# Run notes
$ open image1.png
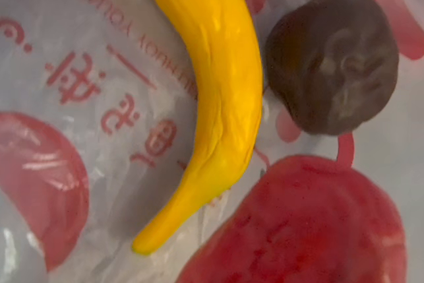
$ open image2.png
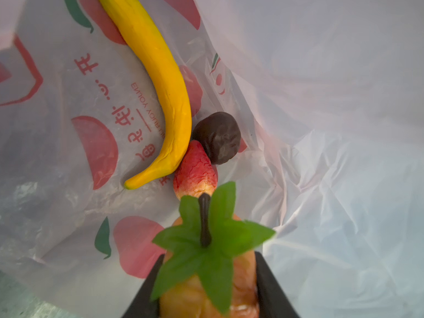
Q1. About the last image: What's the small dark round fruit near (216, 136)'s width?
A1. Something like 5.8 centimeters.

